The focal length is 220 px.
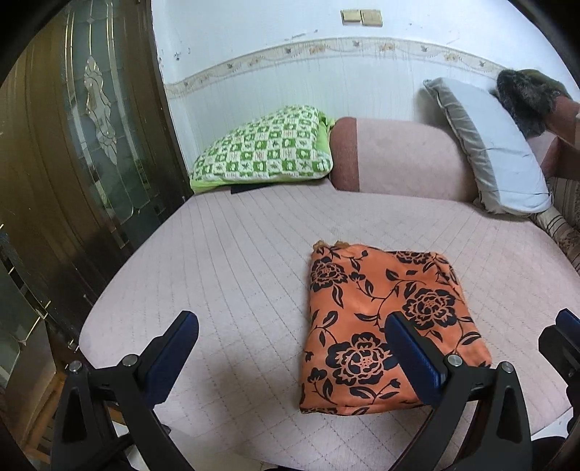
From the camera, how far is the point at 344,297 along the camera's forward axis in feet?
0.887

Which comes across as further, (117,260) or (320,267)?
(117,260)

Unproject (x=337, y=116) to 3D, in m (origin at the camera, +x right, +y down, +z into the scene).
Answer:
(0.192, -0.537, 0.781)

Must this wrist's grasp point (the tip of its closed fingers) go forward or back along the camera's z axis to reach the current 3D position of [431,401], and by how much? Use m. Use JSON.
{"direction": "back", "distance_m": 0.080}

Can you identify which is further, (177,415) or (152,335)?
(152,335)

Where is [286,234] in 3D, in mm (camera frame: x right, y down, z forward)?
(-8, -30, 502)

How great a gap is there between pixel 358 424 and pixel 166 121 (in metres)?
1.226

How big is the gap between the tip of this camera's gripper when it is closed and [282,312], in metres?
0.217

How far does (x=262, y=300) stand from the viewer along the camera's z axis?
0.360m

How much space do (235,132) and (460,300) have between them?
782 millimetres

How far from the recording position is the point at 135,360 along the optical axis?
0.062 meters

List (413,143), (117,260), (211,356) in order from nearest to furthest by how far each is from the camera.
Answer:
(211,356) < (413,143) < (117,260)

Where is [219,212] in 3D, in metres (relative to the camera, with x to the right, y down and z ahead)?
(-0.206, -0.103, 0.626)

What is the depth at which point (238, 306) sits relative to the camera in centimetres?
35.7

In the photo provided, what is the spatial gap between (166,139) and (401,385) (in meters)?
1.193

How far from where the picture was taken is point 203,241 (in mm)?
524

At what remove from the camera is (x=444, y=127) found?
0.562 metres

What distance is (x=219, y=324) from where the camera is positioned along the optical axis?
0.331 meters

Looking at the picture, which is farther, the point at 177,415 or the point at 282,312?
the point at 282,312

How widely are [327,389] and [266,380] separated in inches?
3.82

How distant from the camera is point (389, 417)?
0.608 ft

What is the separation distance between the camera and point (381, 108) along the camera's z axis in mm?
706

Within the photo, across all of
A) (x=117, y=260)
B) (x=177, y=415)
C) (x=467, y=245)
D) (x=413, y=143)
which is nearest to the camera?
(x=177, y=415)

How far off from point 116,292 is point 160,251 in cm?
16.7

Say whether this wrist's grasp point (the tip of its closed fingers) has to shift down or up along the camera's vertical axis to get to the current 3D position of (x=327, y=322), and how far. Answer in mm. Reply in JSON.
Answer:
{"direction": "down", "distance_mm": 51}

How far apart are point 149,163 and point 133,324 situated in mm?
809

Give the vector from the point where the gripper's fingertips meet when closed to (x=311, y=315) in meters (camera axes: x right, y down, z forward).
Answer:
(0.027, 0.051, 0.142)
